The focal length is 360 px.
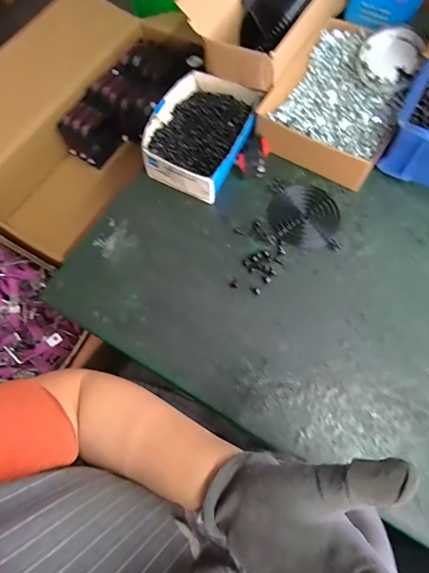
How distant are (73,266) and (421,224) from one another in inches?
17.52

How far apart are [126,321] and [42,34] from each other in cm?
69.8

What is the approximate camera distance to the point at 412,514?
360 mm

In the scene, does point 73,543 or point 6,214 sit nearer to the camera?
point 73,543

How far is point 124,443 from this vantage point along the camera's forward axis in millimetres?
305

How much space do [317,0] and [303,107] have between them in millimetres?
130

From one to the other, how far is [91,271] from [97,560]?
1.005 ft

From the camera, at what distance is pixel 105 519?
24.2 centimetres

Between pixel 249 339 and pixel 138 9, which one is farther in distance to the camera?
pixel 138 9

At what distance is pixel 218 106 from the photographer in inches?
19.58

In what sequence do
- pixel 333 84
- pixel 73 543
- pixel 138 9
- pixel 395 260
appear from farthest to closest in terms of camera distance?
pixel 138 9 → pixel 333 84 → pixel 395 260 → pixel 73 543

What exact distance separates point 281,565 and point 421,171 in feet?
1.493

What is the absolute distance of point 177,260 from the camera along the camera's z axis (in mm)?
455

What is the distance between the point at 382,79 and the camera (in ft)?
1.585

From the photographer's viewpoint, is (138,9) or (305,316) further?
(138,9)

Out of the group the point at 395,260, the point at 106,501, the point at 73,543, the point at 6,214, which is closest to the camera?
the point at 73,543

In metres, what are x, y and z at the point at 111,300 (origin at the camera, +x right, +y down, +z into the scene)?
(-0.124, 0.017, 0.433)

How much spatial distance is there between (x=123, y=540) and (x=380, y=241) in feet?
1.341

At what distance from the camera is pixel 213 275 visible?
1.456 feet

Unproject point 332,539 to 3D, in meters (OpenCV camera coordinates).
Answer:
(0.068, 0.146, 0.207)

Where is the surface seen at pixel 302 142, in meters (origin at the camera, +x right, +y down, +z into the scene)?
(0.113, -0.186, 0.464)

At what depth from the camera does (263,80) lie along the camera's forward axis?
1.513 feet

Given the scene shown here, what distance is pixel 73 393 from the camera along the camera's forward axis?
1.093ft
